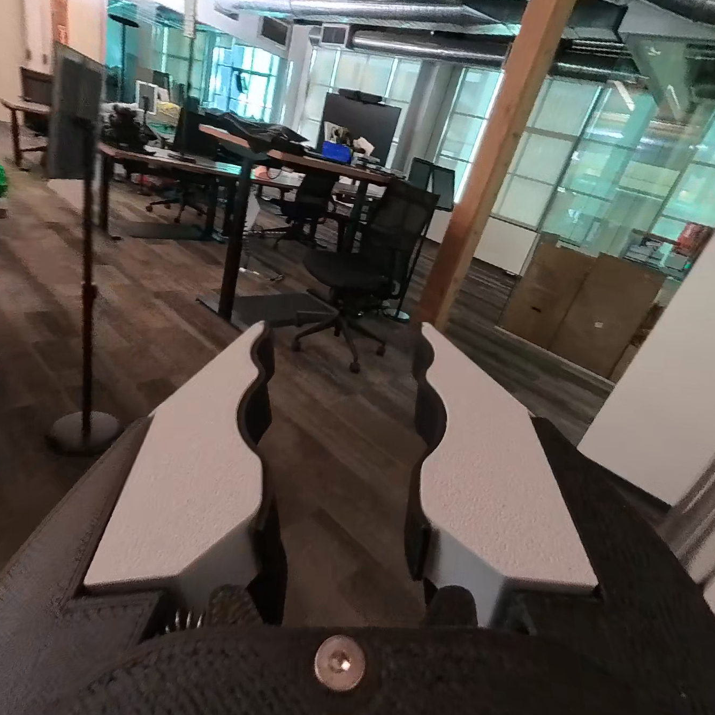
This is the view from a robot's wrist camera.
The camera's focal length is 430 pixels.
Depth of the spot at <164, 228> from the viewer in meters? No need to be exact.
4.3 m

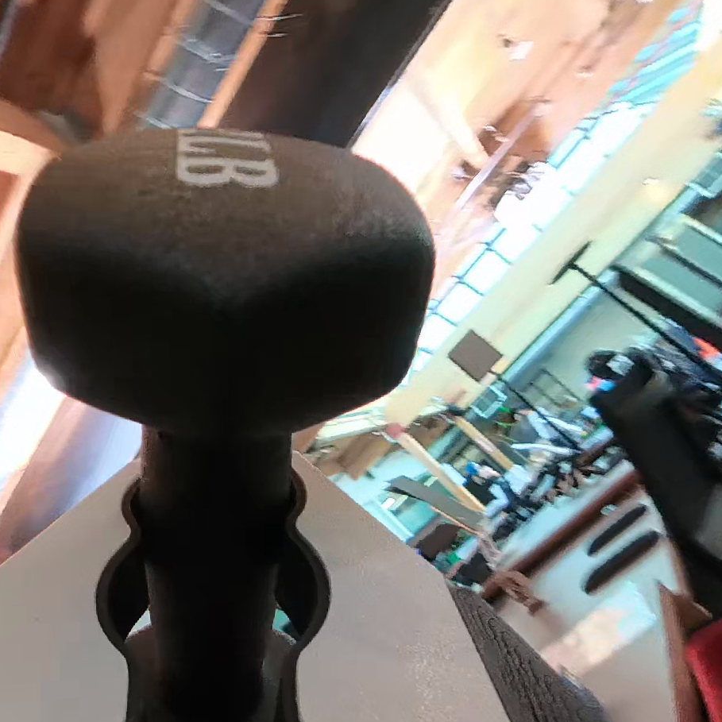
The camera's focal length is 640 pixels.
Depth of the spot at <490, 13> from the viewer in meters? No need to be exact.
5.6 m

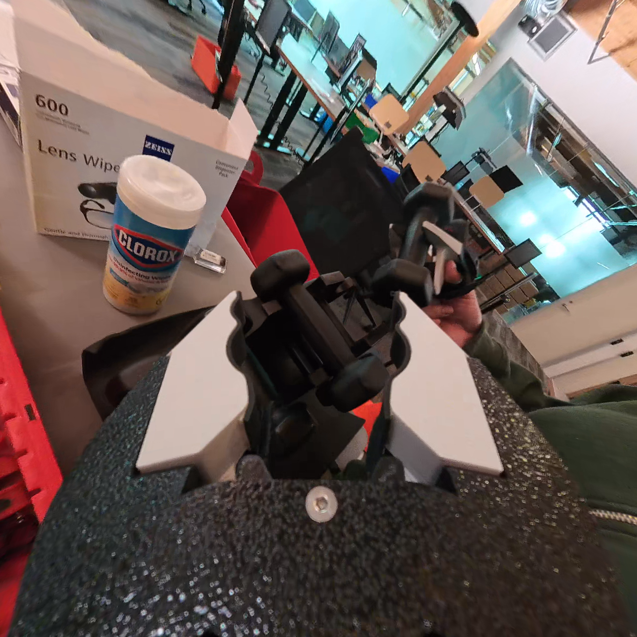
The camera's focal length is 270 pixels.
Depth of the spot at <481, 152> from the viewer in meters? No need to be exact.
3.0 m

